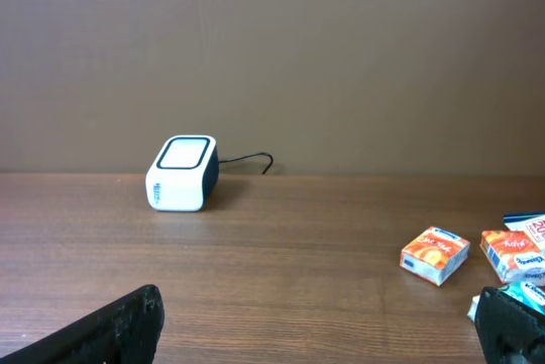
<question>Exercise: find the lateral displacement from the fingertips to the orange box at [434, 254]. No need to be exact. Spell it out.</question>
<answer>right thirteen centimetres</answer>
<question>if the hand moves 50 centimetres straight ahead, does it still fall short of the orange box at [434, 254]
Answer yes or no.</question>
<answer>no</answer>
